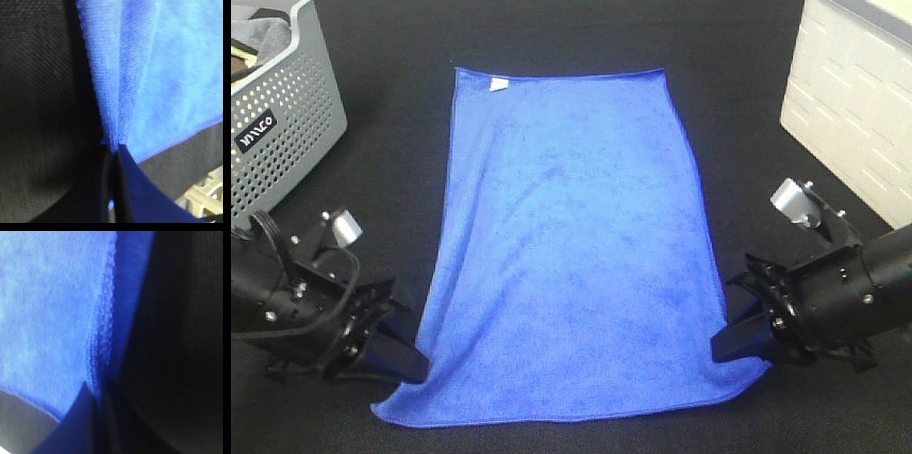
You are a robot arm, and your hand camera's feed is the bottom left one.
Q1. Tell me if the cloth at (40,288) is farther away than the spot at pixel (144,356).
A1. yes

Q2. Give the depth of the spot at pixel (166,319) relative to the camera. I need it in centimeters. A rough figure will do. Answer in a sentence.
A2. The spot at pixel (166,319) lies at roughly 12 centimeters from the camera.

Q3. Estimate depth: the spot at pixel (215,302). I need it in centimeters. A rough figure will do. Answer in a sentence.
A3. The range from the camera to the spot at pixel (215,302) is 10 centimeters.

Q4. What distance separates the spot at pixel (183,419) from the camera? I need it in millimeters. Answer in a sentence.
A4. The z-distance from the camera to the spot at pixel (183,419) is 125 millimeters.

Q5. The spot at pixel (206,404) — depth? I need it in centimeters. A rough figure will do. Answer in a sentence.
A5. From the lens, the spot at pixel (206,404) is about 12 centimeters away.

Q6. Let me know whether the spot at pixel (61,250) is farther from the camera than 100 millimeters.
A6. yes

